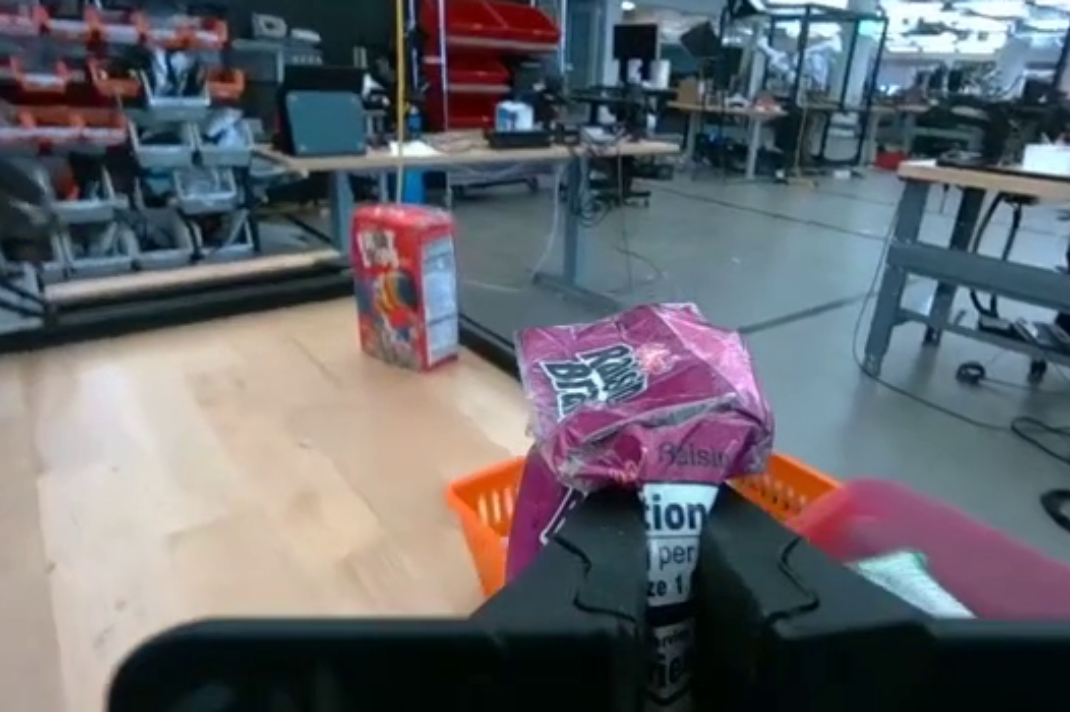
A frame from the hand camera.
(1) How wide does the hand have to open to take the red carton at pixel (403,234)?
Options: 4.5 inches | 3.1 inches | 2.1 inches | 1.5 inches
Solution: 3.1 inches
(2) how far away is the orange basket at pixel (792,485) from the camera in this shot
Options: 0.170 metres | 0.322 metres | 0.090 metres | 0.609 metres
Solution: 0.322 metres
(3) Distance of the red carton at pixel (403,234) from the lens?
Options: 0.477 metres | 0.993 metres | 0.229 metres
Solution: 0.477 metres
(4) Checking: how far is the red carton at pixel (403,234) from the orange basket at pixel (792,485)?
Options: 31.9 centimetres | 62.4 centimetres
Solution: 31.9 centimetres
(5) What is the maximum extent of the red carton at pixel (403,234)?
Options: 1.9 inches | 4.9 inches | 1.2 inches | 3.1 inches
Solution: 4.9 inches
